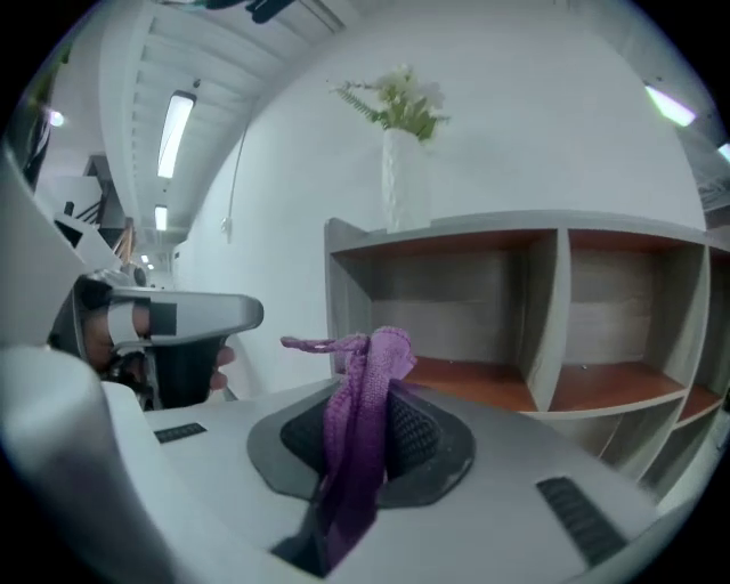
* **estimated 3D distance, the surface at (285, 197) to the cloth at (358, 429) (mm):** 680
* **the surface at (285, 197) rearward offset from the surface at (419, 274) (mm):** 214
* **the surface at (345, 207) range from camera (mm):** 410
* **depth reading for the surface at (509, 241) (mm):** 186
